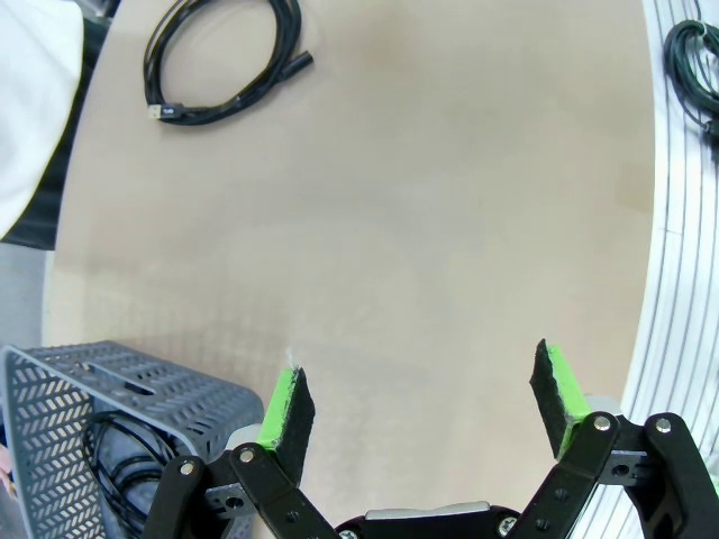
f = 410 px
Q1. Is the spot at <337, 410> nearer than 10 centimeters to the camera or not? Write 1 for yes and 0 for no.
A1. 0

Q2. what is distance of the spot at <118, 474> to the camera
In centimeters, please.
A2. 36.1 centimeters.

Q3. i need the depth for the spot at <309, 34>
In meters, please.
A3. 0.326 meters.

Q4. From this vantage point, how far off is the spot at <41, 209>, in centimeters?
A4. Estimated at 38.9 centimeters.

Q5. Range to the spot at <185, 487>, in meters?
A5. I'd estimate 0.083 meters.

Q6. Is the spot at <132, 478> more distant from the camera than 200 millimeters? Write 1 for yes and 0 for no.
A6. 1

